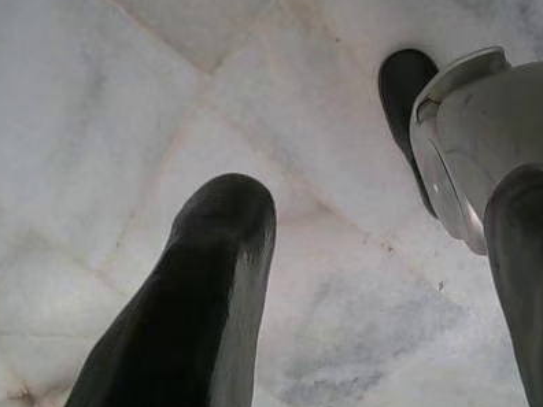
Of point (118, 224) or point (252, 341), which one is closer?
point (252, 341)

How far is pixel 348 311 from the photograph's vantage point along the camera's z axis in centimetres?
64.5

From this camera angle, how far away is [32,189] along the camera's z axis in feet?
2.193

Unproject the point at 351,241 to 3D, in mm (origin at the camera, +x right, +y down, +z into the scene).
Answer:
(92, 44, 622)

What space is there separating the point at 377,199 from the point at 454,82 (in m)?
0.279

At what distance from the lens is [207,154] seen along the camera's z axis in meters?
0.623

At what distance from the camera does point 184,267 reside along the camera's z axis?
2.80 inches

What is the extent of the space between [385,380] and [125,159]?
0.398 meters

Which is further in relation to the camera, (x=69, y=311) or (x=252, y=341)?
(x=69, y=311)

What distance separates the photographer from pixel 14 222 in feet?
2.244

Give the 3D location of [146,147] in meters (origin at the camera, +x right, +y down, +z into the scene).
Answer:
(-0.137, -0.062, 0.633)

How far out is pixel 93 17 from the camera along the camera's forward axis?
0.601 meters

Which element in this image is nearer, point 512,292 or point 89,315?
point 512,292

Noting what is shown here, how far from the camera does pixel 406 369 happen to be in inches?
25.64

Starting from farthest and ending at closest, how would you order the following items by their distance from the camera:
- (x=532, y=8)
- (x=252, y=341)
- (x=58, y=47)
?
(x=58, y=47) > (x=532, y=8) > (x=252, y=341)

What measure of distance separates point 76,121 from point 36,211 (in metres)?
0.121

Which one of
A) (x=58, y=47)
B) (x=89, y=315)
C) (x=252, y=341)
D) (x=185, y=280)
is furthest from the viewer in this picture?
(x=89, y=315)

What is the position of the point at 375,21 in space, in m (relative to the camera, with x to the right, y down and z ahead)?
(0.107, -0.187, 0.555)

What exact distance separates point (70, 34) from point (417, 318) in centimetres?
49.5

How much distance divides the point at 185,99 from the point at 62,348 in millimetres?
352

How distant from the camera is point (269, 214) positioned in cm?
10.3

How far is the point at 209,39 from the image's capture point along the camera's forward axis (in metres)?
0.588

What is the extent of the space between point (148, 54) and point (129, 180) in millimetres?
143
